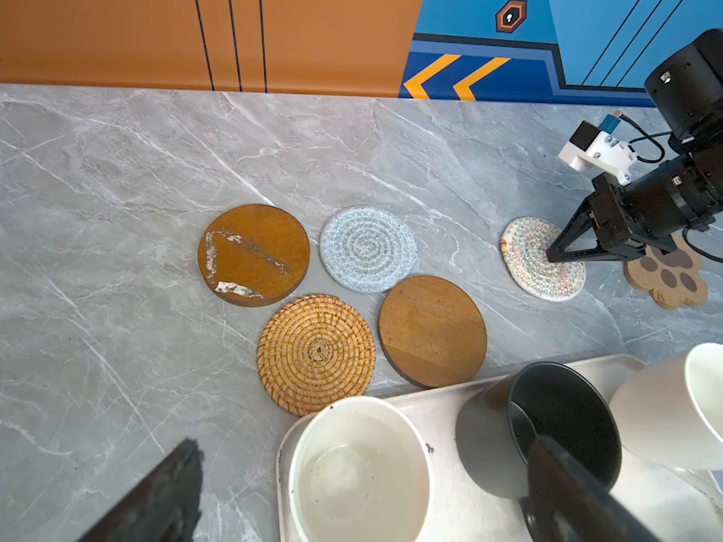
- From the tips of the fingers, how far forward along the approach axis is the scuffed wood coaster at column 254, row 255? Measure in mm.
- 273 millimeters
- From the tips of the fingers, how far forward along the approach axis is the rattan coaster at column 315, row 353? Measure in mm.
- 205 millimeters
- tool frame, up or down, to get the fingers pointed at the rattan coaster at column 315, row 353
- down
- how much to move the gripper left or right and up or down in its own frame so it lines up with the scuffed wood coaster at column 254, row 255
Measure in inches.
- 4.3 inches to the left, 3.4 inches down
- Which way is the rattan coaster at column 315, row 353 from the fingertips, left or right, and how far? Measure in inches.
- 1.7 inches to the left
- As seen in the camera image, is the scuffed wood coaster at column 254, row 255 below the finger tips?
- no
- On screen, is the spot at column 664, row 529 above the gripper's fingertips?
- no
